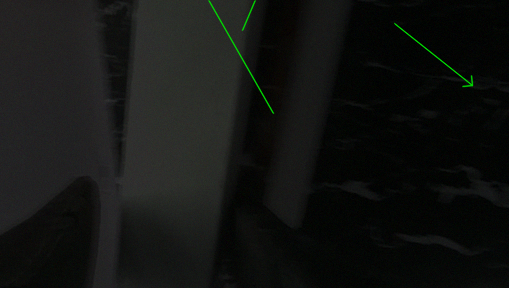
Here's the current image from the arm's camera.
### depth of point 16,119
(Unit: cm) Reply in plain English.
The image puts point 16,119 at a depth of 61.8 cm.

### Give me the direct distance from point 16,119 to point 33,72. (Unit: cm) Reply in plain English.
As the crow flies, point 16,119 to point 33,72 is 6.4 cm.

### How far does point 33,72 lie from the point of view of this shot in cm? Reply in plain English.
Point 33,72 appears at a camera distance of 63.4 cm.

